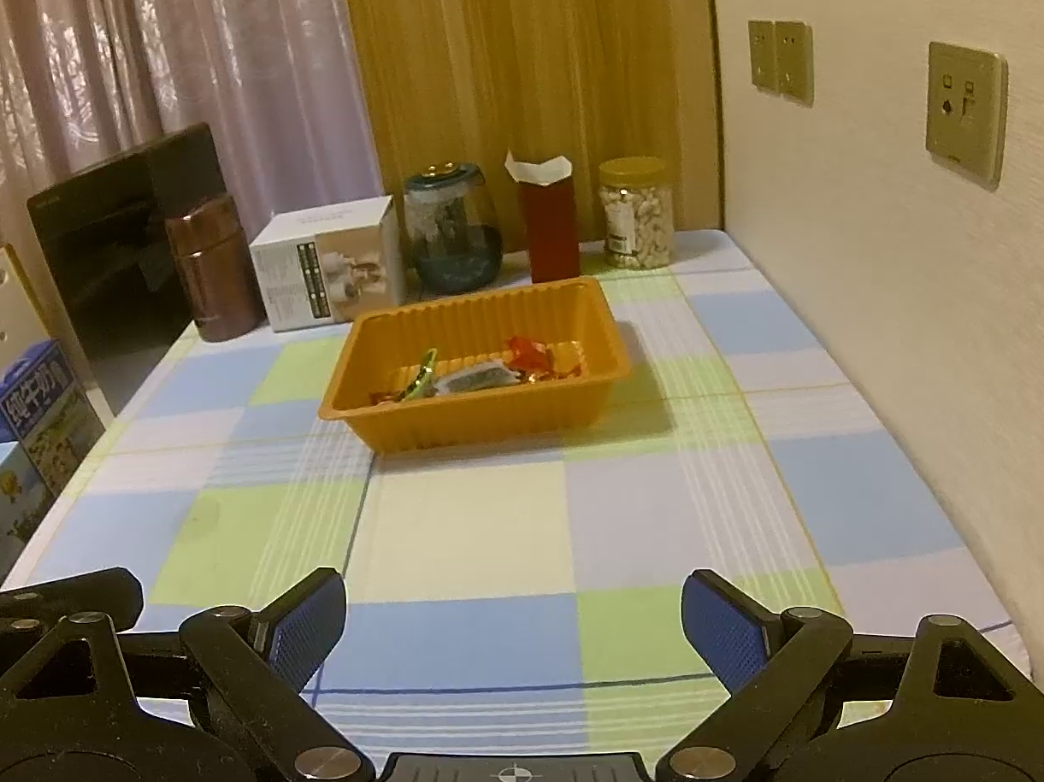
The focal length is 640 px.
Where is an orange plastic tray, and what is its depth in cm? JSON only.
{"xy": [470, 330], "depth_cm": 70.3}
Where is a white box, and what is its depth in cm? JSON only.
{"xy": [327, 264], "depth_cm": 79.4}
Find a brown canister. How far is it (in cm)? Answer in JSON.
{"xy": [209, 244], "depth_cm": 78.5}
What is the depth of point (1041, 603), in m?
0.30
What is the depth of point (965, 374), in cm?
38.1
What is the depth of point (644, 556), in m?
0.44
